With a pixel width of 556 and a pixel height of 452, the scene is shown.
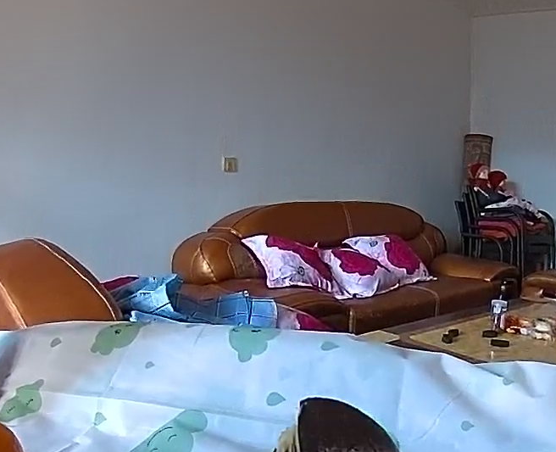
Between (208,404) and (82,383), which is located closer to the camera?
(208,404)

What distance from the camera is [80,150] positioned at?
100.09 inches

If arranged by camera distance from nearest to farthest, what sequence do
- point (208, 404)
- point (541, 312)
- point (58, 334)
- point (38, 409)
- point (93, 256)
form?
point (208, 404), point (38, 409), point (58, 334), point (541, 312), point (93, 256)

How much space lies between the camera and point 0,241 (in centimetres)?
229.0

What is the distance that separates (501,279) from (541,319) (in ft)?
4.71

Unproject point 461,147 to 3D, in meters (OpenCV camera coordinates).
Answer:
(1.589, -0.771, 4.453)

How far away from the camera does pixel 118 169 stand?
8.758 ft

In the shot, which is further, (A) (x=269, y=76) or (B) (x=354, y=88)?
(B) (x=354, y=88)

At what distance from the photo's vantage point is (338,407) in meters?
0.12

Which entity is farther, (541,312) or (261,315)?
(541,312)

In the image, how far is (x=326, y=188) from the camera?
3.53 m

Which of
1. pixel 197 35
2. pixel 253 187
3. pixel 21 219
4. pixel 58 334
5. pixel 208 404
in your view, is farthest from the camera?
pixel 253 187

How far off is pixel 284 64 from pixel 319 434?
11.112 feet

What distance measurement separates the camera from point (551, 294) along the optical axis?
9.765 ft

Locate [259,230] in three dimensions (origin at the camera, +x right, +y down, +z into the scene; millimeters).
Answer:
(-99, 22, 2878)

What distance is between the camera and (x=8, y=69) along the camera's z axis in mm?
2289

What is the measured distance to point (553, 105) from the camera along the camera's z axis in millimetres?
3914

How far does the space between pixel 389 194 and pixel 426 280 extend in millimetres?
1030

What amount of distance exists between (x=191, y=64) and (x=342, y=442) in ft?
9.93

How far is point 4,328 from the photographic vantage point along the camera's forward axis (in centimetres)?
126.4

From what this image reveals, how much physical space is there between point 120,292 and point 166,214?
130.3 centimetres

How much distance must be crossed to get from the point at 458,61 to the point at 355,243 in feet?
7.93

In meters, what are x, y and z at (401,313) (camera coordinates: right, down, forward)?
(0.615, 0.427, 2.526)
